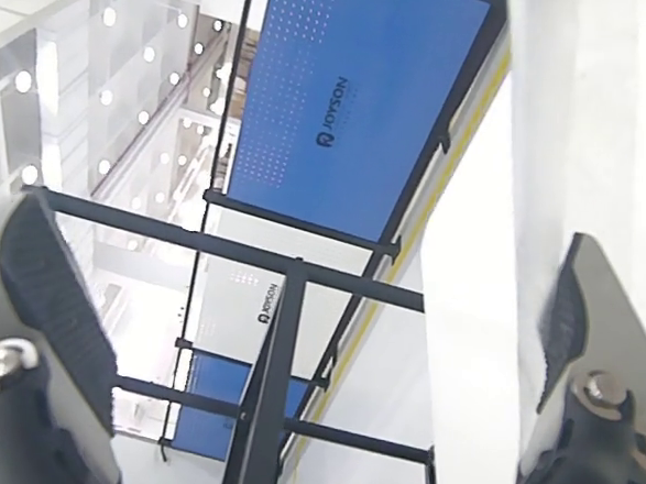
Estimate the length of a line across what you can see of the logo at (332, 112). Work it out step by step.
Actual span ≈ 37.7 cm
Opposite edges: (323, 146), (342, 76)
Apparent span = sqrt((342 - 323)^2 + (146 - 76)^2) = 73 px
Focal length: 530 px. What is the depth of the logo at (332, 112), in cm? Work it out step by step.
Distance = focal length * actual span / apparent span = 530 * 37.7 / 73 = 273.7 cm
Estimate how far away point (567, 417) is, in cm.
8.2
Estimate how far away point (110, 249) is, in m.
5.629
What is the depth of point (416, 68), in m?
2.435
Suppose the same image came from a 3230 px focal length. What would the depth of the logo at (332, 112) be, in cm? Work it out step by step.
Distance = focal length * actual span / apparent span = 3230 * 37.7 / 73 = 1668.1 cm
